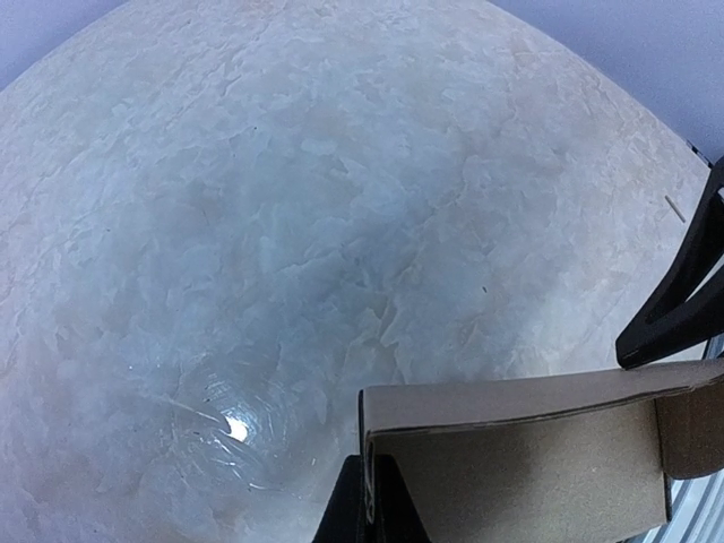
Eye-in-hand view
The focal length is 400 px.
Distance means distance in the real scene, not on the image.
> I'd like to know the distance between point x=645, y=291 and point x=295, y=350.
25 cm.
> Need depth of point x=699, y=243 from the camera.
10 cm.
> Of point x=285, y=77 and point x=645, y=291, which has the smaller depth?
Point x=645, y=291.
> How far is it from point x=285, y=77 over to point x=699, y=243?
31 cm.
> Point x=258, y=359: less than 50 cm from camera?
Yes.
